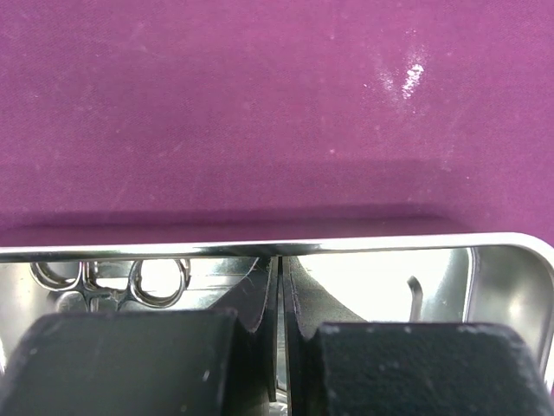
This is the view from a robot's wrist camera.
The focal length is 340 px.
The spot at pixel (507, 347) sits 0.032 m from the camera.
The spot at pixel (107, 215) lies at roughly 0.140 m from the camera.
The spot at pixel (227, 117) and the spot at pixel (227, 370) differ in depth, and the closer of them is the spot at pixel (227, 370).
Seen from the camera, the spot at pixel (485, 25) lies at a depth of 0.132 m.
The estimated depth of the spot at pixel (304, 246) from the camera is 0.120 m.
Seen from the camera, the spot at pixel (102, 250) lies at a depth of 0.113 m.
